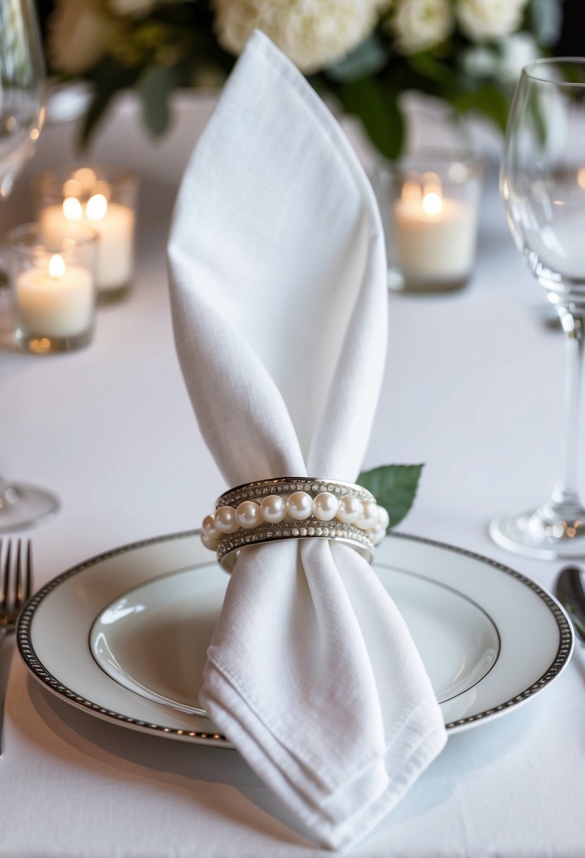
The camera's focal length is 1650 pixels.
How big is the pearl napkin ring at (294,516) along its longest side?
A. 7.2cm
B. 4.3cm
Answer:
A. 7.2cm
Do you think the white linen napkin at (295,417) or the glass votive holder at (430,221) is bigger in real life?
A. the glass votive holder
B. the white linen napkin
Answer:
B. the white linen napkin
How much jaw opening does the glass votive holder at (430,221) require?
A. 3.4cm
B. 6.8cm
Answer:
B. 6.8cm
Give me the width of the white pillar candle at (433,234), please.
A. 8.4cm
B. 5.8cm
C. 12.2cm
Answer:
B. 5.8cm
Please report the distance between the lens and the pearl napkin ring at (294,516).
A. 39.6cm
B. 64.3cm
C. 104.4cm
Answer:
B. 64.3cm
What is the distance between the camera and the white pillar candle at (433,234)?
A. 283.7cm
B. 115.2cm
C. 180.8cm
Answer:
B. 115.2cm
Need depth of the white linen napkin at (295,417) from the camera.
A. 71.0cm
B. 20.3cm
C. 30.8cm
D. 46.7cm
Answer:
A. 71.0cm
